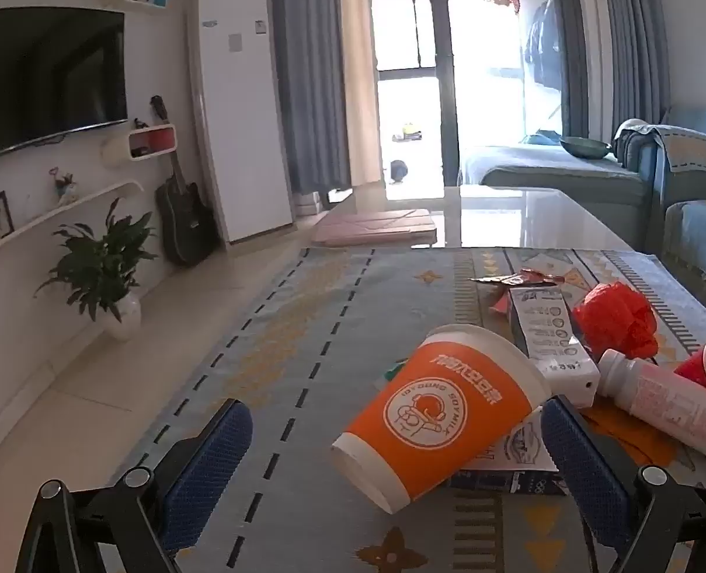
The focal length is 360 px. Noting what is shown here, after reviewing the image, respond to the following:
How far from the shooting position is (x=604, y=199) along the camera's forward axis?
3.690 feet

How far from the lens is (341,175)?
7.882ft

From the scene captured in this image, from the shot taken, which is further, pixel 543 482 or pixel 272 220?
pixel 272 220

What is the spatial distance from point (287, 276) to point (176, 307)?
1.202 metres

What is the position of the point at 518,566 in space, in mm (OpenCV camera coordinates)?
(94, 169, 149)

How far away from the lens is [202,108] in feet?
5.823

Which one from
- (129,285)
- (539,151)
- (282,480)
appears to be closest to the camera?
(282,480)

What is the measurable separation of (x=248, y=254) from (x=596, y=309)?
1.962 meters

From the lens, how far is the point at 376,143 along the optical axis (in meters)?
2.267

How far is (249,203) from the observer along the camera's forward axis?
7.038 feet

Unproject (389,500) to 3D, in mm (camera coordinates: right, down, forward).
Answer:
(16, 108, 158)

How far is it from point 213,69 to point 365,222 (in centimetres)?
167.9

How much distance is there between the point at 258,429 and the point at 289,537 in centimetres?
11.3

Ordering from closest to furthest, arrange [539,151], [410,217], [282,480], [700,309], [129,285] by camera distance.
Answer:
[282,480] → [700,309] → [410,217] → [129,285] → [539,151]

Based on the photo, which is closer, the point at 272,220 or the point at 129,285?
the point at 129,285

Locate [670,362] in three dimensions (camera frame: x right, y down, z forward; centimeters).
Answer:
(33.6, 7.9, 26.5)

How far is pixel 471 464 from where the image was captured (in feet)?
0.657

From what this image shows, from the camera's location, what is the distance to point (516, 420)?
181 millimetres

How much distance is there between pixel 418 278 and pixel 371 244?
18.9cm

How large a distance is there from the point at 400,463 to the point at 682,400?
0.224 m

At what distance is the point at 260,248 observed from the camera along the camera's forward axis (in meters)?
2.117

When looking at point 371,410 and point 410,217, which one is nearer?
point 371,410

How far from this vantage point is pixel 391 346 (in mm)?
382
